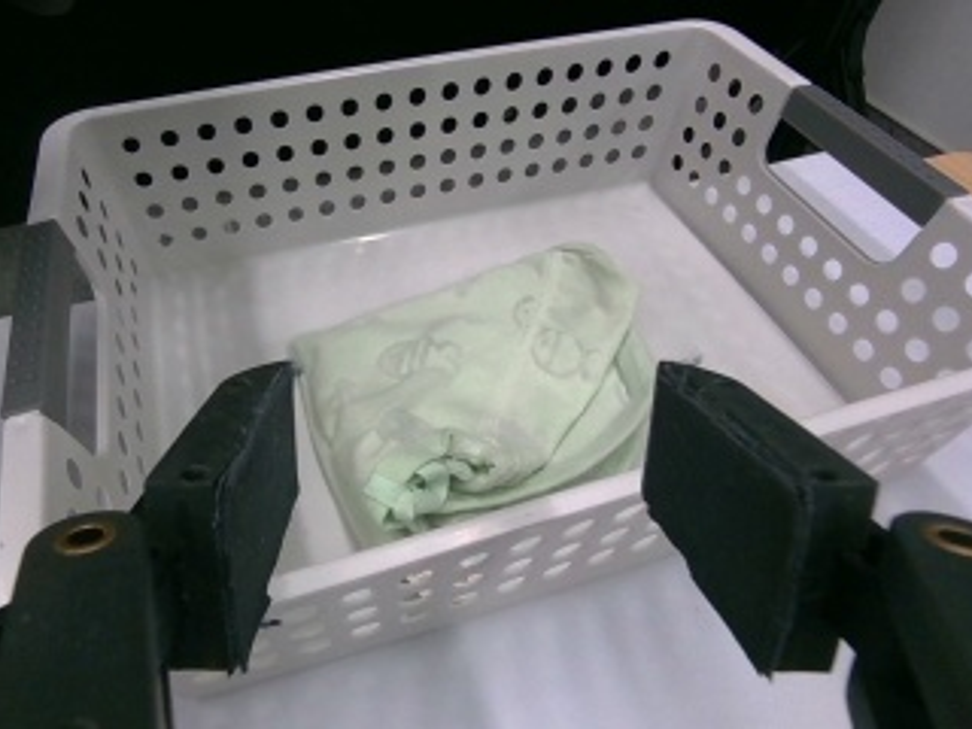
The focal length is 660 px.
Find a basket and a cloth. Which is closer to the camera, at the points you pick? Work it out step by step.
Basket: at (381, 92), depth ≈ 27.7 cm
Cloth: at (469, 387), depth ≈ 24.7 cm
Compare the depths: 24.7 < 27.7
Answer: cloth
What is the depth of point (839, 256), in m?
0.253
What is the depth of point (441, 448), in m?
0.209
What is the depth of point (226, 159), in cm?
27.6
